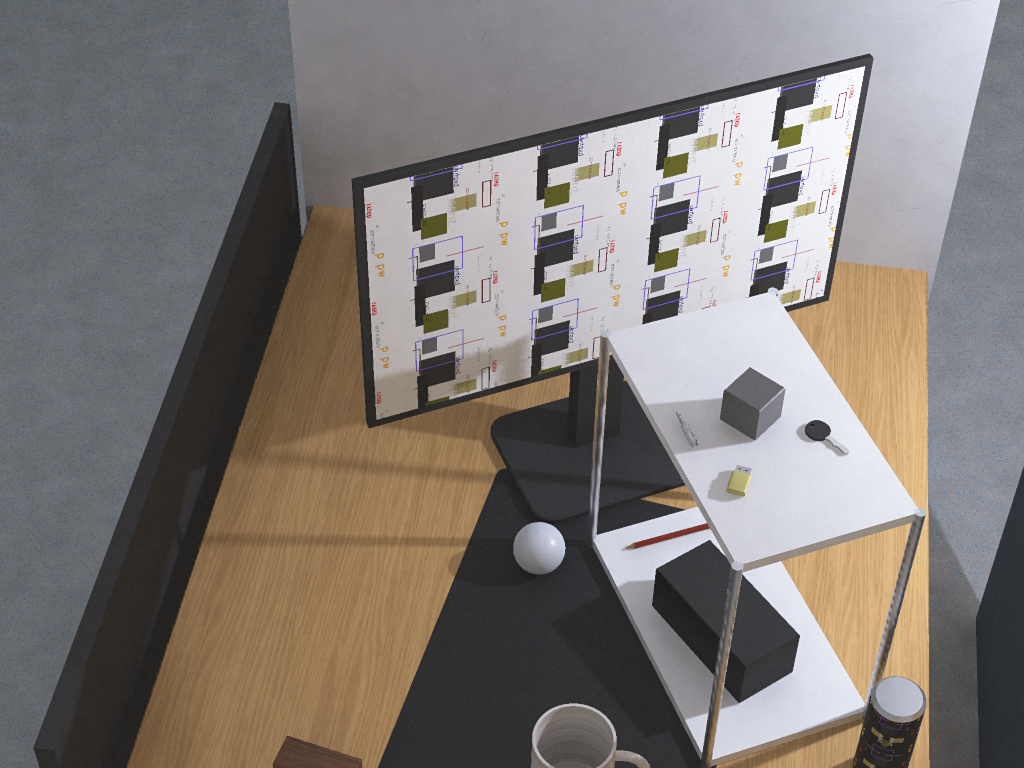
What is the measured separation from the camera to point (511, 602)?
6.797ft

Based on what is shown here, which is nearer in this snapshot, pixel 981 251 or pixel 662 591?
pixel 662 591

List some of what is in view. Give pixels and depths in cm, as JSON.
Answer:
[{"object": "key", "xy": [823, 434], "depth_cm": 179.8}]

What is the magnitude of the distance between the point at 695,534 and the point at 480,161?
53.2cm

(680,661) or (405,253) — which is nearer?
(405,253)

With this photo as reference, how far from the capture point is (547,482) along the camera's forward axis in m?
2.177

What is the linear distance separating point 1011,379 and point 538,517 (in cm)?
144.8

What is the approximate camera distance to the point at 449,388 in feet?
6.704

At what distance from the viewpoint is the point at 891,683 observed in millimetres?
1845

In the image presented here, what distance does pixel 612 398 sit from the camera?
217.6cm

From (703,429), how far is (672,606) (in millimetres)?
281

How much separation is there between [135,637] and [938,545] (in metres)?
1.513

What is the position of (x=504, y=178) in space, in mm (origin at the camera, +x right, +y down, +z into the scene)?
(-7, -199, 1861)

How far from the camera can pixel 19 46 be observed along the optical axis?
3.932 meters

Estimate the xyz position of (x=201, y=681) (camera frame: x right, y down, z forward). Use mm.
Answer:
(-323, 310, 1996)

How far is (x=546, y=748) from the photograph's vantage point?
74.71 inches

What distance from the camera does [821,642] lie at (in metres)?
2.026

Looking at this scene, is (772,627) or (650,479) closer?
(772,627)
